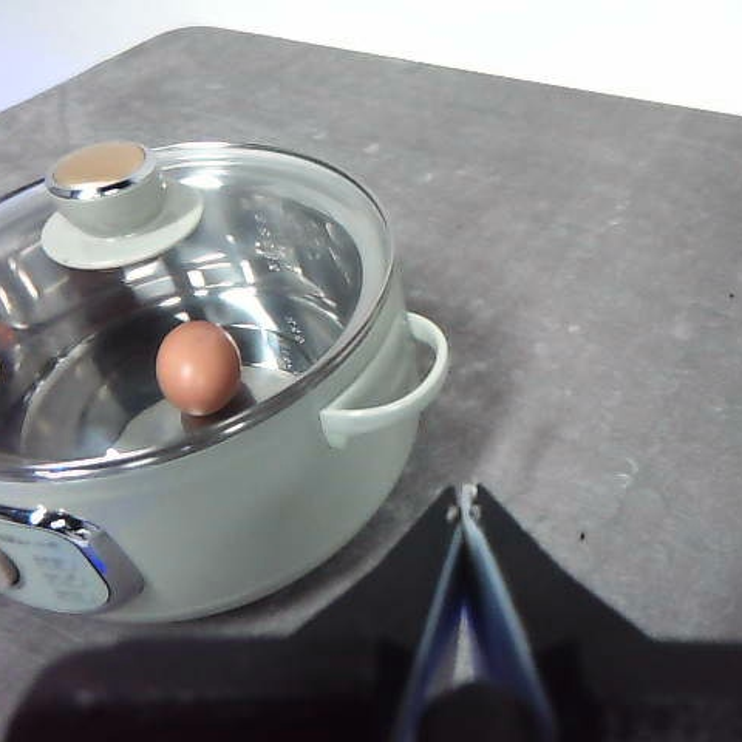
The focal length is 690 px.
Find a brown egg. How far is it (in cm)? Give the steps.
Position in the image: (197, 354)
Endpoints: (198, 320), (198, 415)
Size in the image = 415 − 320 = 95 px
Physical size ≈ 5.2 cm
Distance from the camera = focal length × physical size / size in the image = 690 × 5.2 / 95 = 37.8 cm
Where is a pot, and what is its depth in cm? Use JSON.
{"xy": [115, 506], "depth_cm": 26.5}
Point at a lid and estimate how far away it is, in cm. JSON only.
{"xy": [283, 262], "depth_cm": 41.4}
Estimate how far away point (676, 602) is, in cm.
35.1
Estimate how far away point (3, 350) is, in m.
0.365
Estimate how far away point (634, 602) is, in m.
0.351
